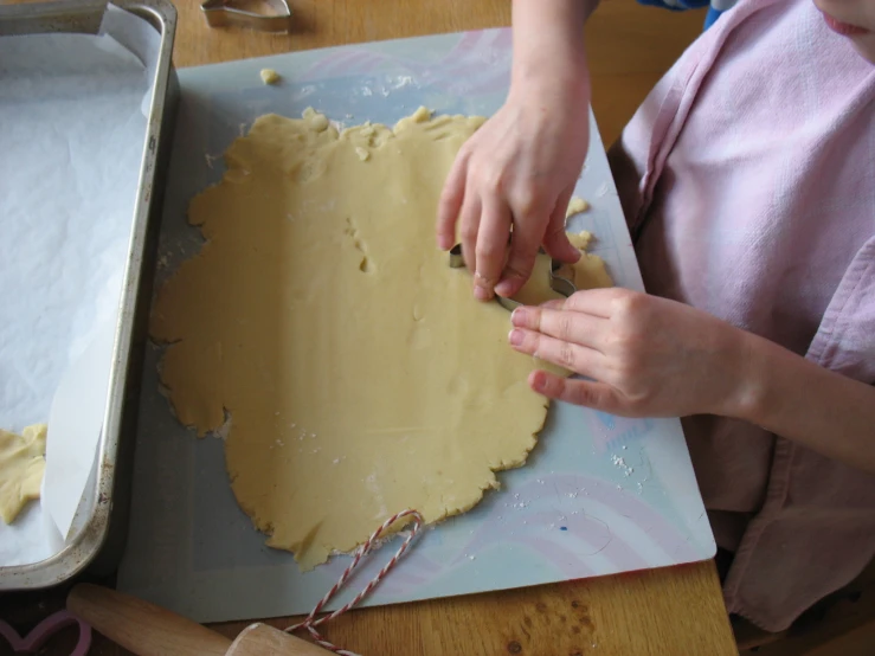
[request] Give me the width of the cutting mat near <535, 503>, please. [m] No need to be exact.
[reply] approx. 0.31 m
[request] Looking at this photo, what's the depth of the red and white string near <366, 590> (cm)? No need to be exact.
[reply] approx. 48 cm
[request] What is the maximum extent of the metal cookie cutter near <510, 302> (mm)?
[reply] approx. 79 mm
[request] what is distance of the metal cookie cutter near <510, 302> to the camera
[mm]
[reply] approx. 549 mm
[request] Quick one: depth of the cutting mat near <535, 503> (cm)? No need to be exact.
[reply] approx. 51 cm
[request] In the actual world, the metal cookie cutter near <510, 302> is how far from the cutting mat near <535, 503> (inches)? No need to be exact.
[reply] approx. 5 in
